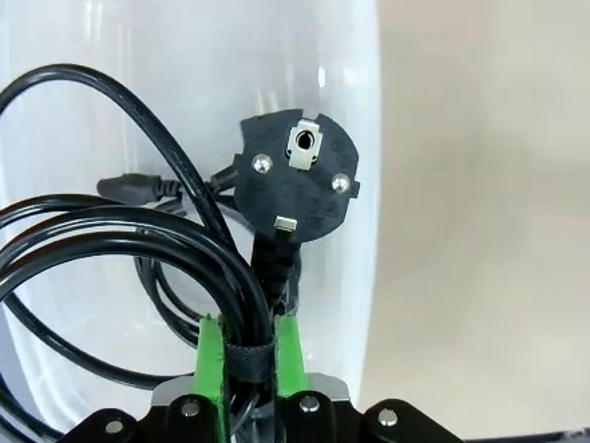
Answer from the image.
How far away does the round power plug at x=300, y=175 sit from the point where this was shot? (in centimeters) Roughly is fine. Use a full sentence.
The round power plug at x=300, y=175 lies at roughly 13 cm from the camera.
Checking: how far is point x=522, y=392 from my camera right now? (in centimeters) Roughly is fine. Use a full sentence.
The distance from the camera to point x=522, y=392 is 38 cm.
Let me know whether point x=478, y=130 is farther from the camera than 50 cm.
no
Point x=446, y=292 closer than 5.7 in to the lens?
no
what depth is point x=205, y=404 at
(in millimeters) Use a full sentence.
Looking through the camera, point x=205, y=404 is about 103 mm away.
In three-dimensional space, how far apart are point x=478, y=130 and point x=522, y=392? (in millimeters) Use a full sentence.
The vector from point x=478, y=130 to point x=522, y=392 has a length of 235 mm.
